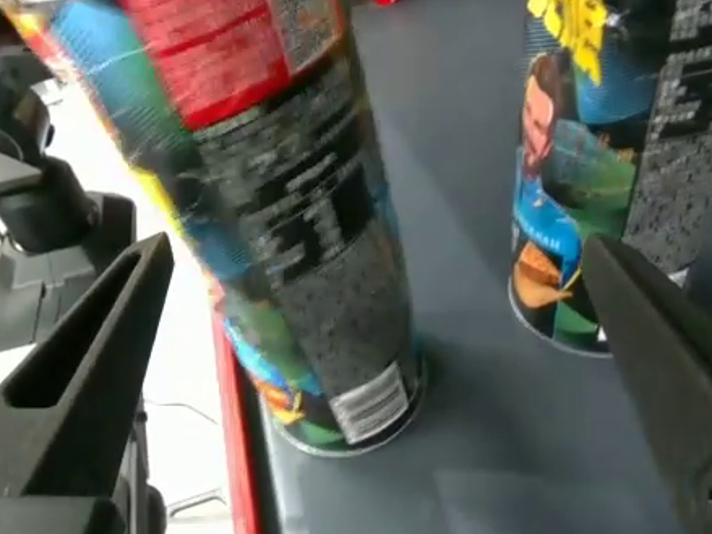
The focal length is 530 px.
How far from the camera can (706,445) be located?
8.2 cm

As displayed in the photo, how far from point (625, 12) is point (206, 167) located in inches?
3.70

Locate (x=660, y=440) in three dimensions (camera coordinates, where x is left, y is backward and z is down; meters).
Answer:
(-0.053, -0.095, 0.030)

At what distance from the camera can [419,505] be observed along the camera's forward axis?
0.609 feet

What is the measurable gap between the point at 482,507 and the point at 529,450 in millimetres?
26

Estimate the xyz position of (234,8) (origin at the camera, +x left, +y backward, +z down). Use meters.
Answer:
(0.020, -0.084, -0.041)

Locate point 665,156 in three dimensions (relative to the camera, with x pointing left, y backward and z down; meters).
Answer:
(-0.078, -0.136, -0.028)

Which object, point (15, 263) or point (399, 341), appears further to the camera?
point (15, 263)

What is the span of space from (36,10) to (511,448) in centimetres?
18.6

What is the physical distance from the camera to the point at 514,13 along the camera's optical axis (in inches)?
14.71

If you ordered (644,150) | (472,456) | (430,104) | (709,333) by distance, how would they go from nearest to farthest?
(709,333)
(644,150)
(472,456)
(430,104)

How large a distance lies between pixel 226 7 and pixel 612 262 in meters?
0.090

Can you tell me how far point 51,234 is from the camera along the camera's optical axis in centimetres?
51.3

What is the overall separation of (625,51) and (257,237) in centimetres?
9.2

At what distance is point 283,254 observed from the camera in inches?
4.72

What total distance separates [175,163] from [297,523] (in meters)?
0.146

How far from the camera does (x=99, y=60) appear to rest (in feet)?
0.284

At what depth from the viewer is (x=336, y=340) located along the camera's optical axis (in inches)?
5.81

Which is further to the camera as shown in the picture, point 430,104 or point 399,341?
point 430,104

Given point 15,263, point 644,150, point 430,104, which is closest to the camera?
point 644,150

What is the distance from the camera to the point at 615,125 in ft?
0.438

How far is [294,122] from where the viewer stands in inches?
3.99

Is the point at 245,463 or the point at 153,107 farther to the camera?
the point at 245,463
